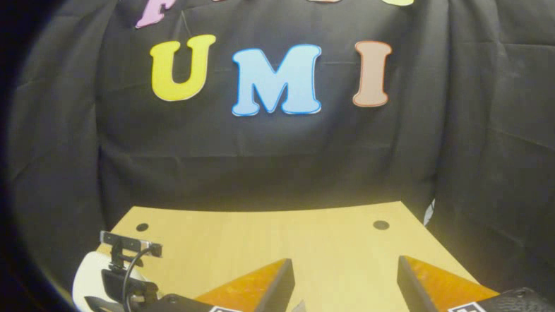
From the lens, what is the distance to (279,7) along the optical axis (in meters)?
0.716

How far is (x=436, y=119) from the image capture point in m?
0.723

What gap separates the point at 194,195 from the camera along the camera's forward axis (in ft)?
3.186

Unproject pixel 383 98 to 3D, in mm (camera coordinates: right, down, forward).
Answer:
(427, -278, 840)

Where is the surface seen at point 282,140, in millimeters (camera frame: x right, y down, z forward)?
(17, -68, 898)

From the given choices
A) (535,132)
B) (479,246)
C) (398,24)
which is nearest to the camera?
(535,132)

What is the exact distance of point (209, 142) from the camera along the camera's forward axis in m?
0.916

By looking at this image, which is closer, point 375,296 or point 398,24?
point 375,296

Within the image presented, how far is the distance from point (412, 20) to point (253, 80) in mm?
743

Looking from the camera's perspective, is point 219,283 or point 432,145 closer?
point 219,283

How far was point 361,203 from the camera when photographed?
944mm

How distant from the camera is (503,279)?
34.5 cm

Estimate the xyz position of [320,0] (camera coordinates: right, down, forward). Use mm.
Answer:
(111, -696, 688)

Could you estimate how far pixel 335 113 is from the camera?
86.0cm

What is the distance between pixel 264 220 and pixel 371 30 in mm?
934

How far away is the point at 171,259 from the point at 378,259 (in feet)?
1.911

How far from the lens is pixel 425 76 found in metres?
0.708

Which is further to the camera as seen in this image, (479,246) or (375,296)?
(479,246)

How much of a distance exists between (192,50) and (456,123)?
3.576 ft

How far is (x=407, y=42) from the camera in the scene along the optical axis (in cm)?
73.4

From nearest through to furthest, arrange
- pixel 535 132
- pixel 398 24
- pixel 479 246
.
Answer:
pixel 535 132 → pixel 479 246 → pixel 398 24

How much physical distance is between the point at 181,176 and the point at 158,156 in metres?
0.155

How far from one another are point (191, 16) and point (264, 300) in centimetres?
99.1
